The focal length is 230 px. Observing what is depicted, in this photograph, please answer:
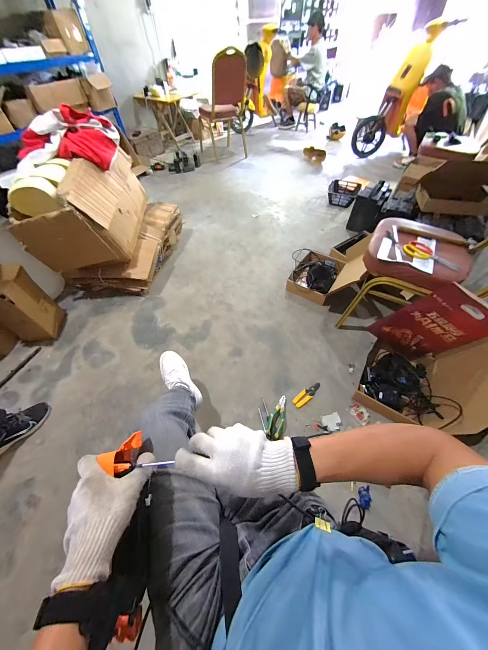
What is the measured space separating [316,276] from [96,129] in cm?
146.2

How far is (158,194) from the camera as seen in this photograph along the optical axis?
2327 millimetres

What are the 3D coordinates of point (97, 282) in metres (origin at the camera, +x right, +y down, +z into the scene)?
(-0.912, -0.262, 1.442)

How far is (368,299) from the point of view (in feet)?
4.823

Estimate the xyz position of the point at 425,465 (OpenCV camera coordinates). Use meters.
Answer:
(0.234, 0.181, 0.299)

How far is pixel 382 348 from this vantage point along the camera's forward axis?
1170mm

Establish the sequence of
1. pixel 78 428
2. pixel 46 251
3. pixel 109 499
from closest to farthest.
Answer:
pixel 109 499 → pixel 78 428 → pixel 46 251

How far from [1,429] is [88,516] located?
1053mm

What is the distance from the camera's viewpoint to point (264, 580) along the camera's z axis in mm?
330

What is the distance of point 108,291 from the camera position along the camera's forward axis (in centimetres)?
147.5

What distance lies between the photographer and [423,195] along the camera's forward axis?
5.508 ft

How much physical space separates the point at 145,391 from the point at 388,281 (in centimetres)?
122.9

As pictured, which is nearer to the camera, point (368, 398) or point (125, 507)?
point (125, 507)

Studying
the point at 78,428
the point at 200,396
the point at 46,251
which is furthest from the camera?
the point at 46,251

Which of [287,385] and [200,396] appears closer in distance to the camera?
[200,396]

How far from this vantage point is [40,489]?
0.905 metres

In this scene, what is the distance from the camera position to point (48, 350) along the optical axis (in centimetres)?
127.9

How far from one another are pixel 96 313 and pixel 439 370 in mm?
1882

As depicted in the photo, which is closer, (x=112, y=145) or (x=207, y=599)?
(x=207, y=599)

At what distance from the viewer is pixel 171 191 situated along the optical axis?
2383 mm

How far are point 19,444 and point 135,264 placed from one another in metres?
1.029

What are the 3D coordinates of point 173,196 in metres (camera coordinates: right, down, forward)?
(-0.702, -1.282, 2.315)

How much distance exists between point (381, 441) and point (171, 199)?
2.584 m
